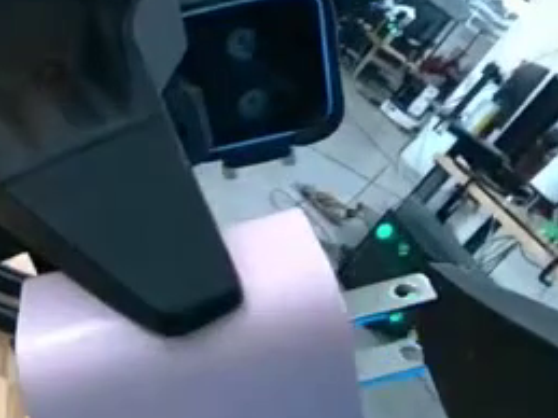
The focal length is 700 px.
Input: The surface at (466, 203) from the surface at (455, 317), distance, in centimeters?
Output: 411.8cm.
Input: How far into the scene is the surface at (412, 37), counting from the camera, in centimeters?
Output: 535.4cm.
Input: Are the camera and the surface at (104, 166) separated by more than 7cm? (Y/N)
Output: Y.
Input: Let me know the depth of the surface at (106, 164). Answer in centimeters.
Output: 10.0cm.
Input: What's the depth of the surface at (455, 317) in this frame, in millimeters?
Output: 103mm.
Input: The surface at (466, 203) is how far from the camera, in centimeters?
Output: 410.4cm.
